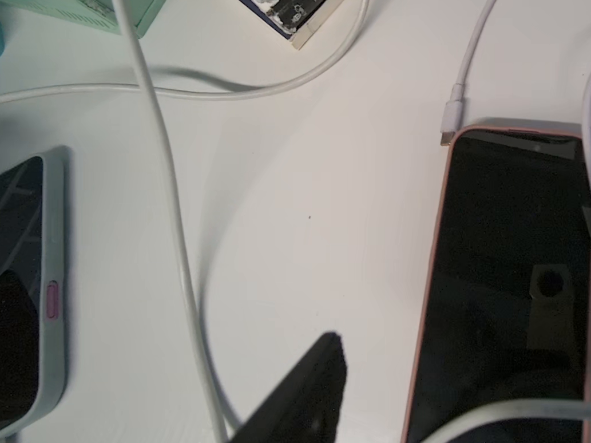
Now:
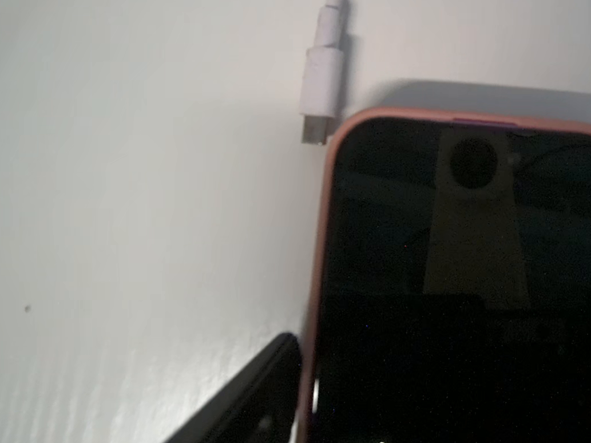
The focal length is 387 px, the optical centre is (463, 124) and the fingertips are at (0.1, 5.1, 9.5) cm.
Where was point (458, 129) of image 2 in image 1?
[511, 135]
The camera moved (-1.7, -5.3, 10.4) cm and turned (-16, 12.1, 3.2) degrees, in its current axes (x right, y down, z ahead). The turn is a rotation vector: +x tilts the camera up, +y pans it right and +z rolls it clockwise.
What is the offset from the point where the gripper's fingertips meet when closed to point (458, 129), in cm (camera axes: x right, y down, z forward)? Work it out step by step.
Match in image 1: (511, 135)
Lens distortion: small
With the camera's turn undone = (511, 135) rotated by (16, -12.1, -3.2) degrees = (426, 24)
Shift in y = 24 − 129 = -105 px
Pixels from centre = 24 − 124 = -100 px
Depth = (focal length × move down − pixels from centre × move ahead) / shift = (387 × (-5.3) − (-100) × 10.4) / (-105) = (-2051.1 − (-1040)) / (-105) = -1011.1 / (-105) = 9.6 cm
Right of the camera = (x − centre x) × depth / focal length = (458 − 463) × 9.6 / 387 = -0.1 cm
Down from the camera = (y − centre y) × depth / focal length = (129 − 124) × 9.6 / 387 = 0.1 cm
Offset = (right, down, depth) − fingertips = (-0.1, 0.1, 9.6) − (0.1, 5.1, 9.5) = (-0.2, -5.0, 0.1) cm
Between the fingers? no
